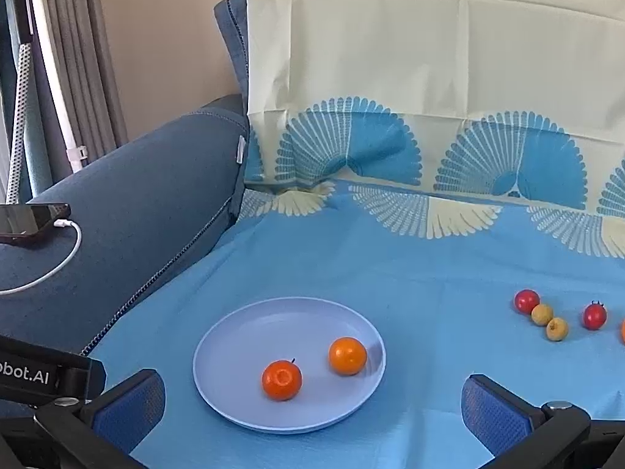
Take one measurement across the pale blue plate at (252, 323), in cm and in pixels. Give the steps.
Physical span: about 19.2 cm
Edges: (192, 365), (386, 365)
Span in pixels = 386 - 192 = 194 px
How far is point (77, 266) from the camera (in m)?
0.439
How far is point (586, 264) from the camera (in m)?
0.562
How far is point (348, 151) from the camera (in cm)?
75.0
